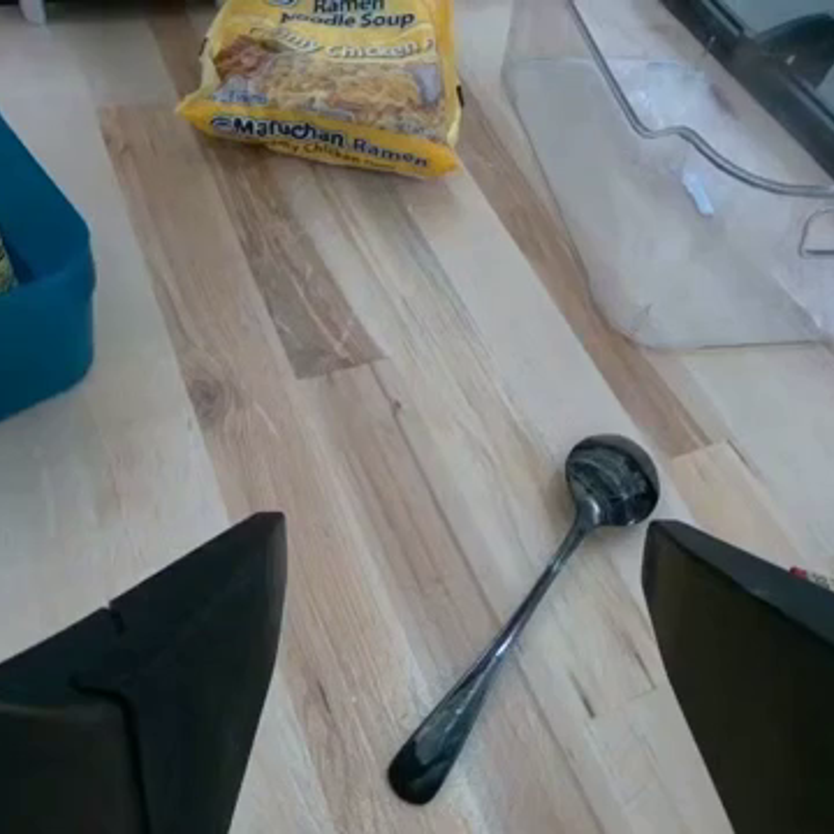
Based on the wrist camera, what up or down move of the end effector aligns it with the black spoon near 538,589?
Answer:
98 millimetres down
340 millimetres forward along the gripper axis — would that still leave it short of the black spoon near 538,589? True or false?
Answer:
false
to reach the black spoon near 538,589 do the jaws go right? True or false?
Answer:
true
